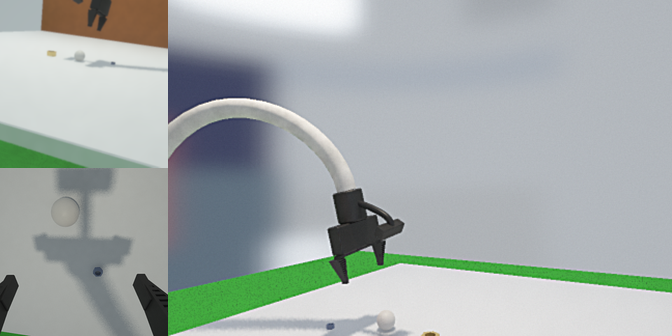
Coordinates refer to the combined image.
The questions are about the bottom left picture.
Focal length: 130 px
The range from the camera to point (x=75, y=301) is 30.3 cm.
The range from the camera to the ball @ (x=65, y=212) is 16.5 cm.
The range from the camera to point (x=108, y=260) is 24.0 cm.
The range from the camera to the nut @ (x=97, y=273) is 25.3 cm.
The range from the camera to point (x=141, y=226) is 20.6 cm.
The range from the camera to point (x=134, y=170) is 17.2 cm.
